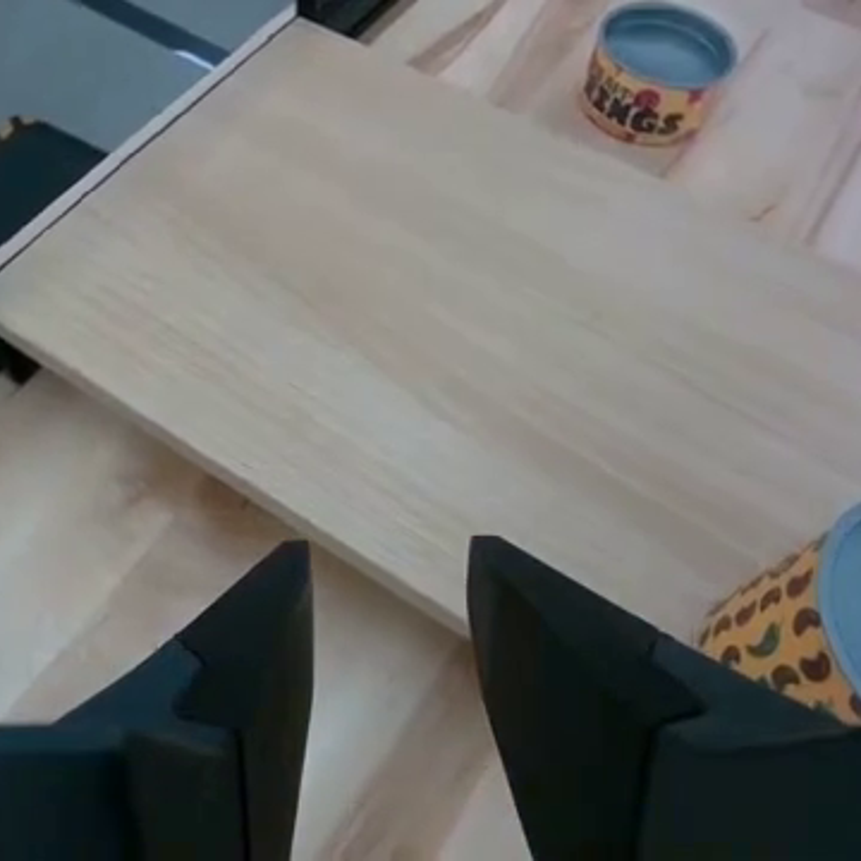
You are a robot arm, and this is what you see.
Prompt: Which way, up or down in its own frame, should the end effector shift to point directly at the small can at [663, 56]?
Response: up

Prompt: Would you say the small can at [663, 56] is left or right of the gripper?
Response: right

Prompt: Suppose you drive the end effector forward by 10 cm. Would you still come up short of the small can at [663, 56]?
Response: yes

